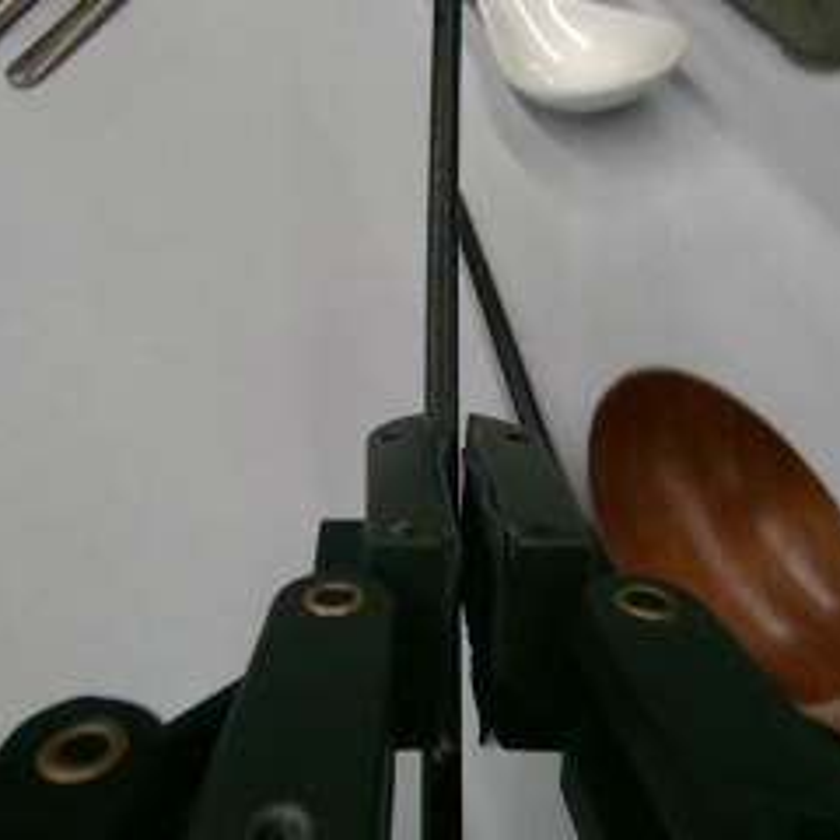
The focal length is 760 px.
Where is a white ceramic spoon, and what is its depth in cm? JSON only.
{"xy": [582, 54], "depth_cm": 20.0}
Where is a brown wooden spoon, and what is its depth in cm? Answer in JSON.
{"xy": [729, 526], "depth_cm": 14.0}
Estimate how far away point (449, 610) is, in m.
0.075
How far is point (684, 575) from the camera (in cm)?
13.9
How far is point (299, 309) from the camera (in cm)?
18.9
